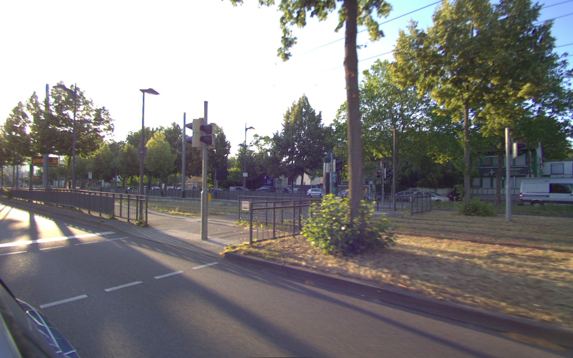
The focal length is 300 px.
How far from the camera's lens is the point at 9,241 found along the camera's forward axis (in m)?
7.82

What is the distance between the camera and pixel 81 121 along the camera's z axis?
16038 mm

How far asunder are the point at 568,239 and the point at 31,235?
1460 centimetres

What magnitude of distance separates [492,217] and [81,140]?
2267cm

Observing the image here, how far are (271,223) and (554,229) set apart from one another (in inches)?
336

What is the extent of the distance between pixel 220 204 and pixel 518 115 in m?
18.0

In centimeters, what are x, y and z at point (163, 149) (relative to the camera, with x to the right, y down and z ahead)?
(-1302, -301, 3260)

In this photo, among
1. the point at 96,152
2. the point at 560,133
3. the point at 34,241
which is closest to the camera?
the point at 34,241

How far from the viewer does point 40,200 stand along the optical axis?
64.9 ft

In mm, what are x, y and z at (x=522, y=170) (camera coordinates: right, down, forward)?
(31556, -933, 39152)

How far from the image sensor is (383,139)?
105 ft

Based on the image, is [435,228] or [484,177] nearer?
[435,228]

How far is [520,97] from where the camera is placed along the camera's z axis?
12.2 m

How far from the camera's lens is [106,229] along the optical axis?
9.69 m

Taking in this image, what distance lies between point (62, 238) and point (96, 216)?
4.48 m

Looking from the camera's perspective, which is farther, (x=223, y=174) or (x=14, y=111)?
(x=223, y=174)

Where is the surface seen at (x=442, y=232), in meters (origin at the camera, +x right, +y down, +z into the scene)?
(4.42, 1.47, 8.22)

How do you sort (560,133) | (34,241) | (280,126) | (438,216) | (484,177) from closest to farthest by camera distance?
(34,241) → (438,216) → (560,133) → (280,126) → (484,177)

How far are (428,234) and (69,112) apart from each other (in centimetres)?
2113

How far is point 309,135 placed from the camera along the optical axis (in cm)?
3240

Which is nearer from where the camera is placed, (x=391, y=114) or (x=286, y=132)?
(x=391, y=114)

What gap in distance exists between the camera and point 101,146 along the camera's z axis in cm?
2022

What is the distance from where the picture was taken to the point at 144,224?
381 inches
